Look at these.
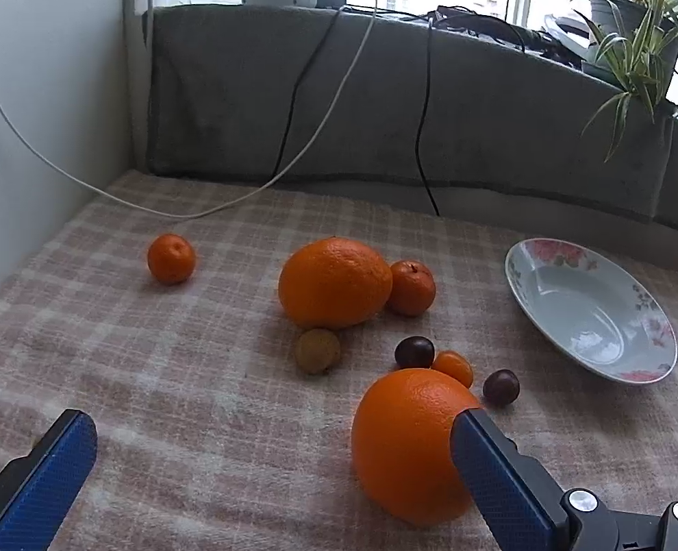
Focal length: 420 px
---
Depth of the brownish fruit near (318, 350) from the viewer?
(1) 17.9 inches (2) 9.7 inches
(2)
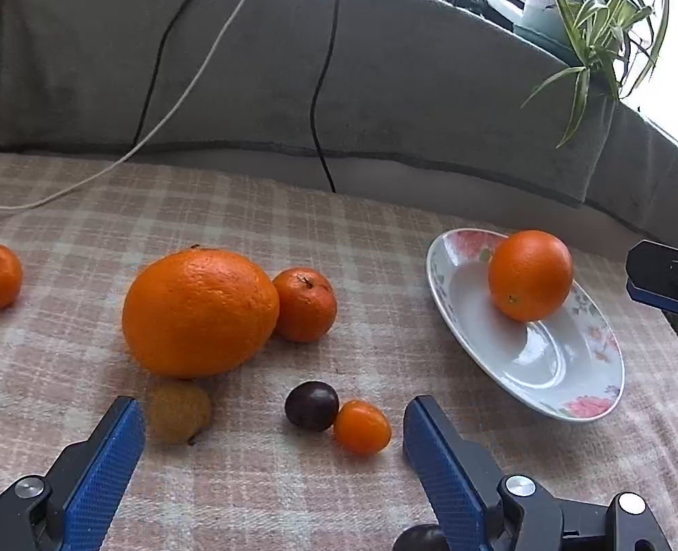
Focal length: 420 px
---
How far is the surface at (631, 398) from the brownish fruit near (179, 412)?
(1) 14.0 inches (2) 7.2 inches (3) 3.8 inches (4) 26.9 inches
(1)
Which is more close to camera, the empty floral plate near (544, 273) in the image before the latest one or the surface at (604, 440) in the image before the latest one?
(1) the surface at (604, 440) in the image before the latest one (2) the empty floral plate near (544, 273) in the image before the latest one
(1)
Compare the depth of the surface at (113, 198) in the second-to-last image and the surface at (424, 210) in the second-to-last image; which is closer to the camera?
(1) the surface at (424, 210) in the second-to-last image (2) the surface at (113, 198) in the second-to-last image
(2)
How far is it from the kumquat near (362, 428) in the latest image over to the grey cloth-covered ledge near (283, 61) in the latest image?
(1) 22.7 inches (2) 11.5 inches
(2)
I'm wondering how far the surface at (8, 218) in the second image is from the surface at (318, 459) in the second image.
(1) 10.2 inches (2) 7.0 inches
(1)
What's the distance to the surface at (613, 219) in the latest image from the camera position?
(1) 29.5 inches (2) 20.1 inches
(2)
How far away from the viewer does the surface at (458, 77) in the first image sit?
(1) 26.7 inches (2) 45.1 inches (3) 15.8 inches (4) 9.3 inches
(3)
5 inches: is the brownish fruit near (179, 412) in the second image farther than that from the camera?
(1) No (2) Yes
(2)
